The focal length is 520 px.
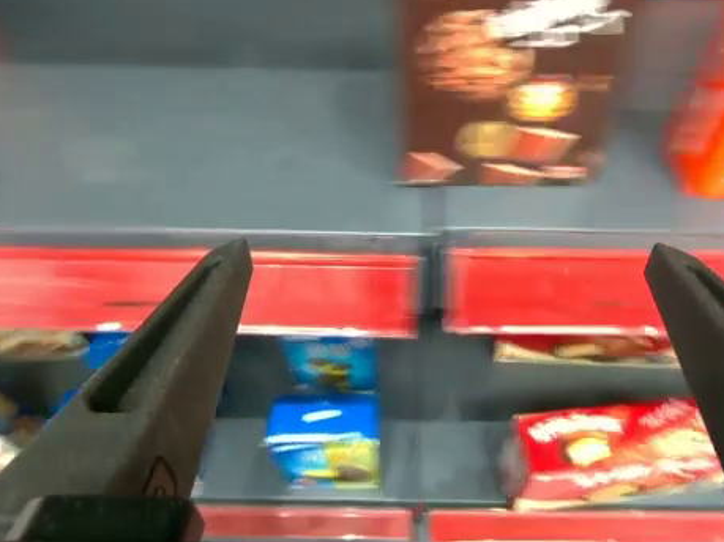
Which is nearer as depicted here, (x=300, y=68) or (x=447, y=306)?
(x=447, y=306)

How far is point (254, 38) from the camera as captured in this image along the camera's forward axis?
336mm

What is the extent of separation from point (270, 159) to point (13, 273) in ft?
0.40

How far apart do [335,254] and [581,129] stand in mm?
116

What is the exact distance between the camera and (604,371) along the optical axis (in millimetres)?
592

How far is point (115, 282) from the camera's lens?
0.24 m

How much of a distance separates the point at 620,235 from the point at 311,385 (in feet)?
1.46

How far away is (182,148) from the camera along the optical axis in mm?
266

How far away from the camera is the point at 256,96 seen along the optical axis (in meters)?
0.29

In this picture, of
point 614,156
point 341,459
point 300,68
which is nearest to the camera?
point 614,156

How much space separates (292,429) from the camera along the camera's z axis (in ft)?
1.50

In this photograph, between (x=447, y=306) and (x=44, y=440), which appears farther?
(x=447, y=306)

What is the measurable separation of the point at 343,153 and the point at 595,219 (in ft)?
0.40

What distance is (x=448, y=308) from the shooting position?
226 mm

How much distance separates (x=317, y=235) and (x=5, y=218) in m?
0.14

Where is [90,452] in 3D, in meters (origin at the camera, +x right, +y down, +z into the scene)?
(-0.035, 0.024, 0.072)

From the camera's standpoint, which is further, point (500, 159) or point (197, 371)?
point (500, 159)

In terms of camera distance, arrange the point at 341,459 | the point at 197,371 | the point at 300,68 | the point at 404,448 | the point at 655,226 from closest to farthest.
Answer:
the point at 197,371
the point at 655,226
the point at 300,68
the point at 341,459
the point at 404,448

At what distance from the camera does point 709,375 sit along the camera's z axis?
91 millimetres

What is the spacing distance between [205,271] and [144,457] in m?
0.04

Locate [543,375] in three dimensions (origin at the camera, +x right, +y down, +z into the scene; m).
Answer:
(0.217, 0.126, 0.597)

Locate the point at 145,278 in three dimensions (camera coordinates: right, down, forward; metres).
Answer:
(-0.092, 0.003, 0.233)

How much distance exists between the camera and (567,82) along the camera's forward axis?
192 mm
